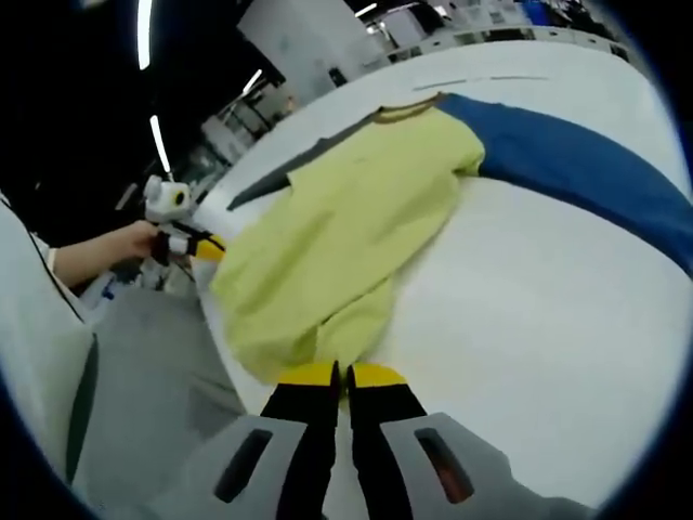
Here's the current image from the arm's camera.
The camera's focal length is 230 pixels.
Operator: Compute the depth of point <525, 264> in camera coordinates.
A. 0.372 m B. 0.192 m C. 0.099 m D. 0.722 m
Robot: C
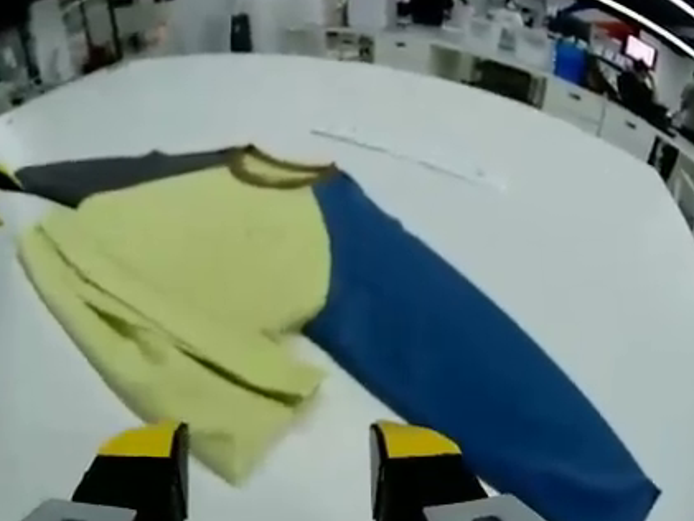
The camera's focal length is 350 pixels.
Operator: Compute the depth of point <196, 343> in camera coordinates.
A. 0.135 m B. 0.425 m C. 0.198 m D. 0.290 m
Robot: C
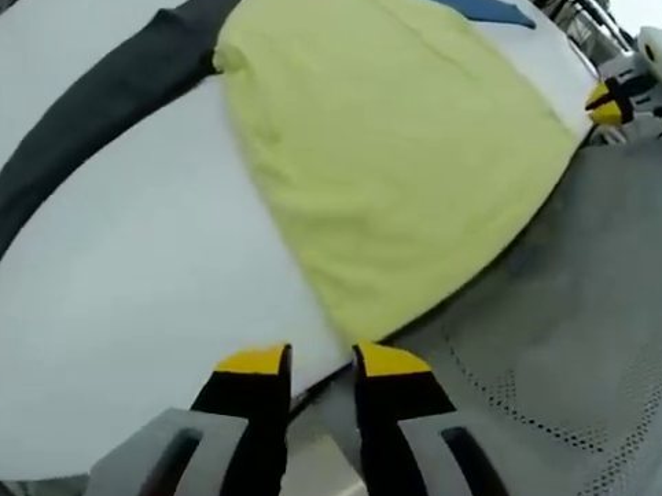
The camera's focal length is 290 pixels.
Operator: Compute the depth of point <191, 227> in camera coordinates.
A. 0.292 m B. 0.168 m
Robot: B
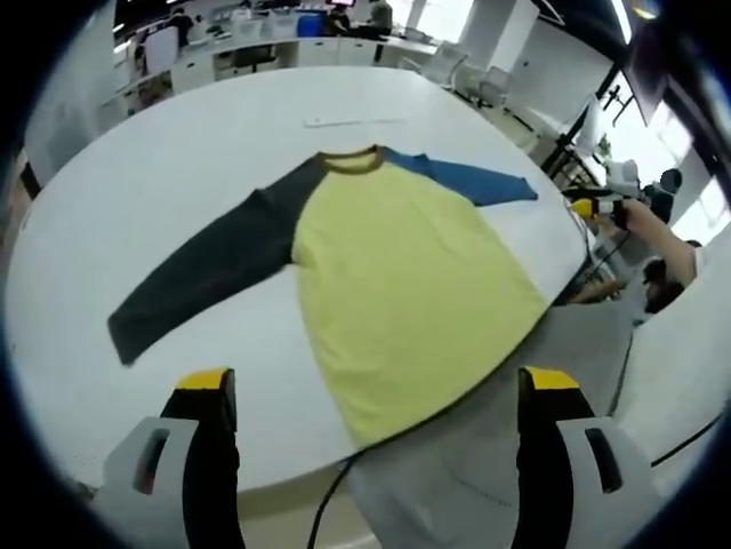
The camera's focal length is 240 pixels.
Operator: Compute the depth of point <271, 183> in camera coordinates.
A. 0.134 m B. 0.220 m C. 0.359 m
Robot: C
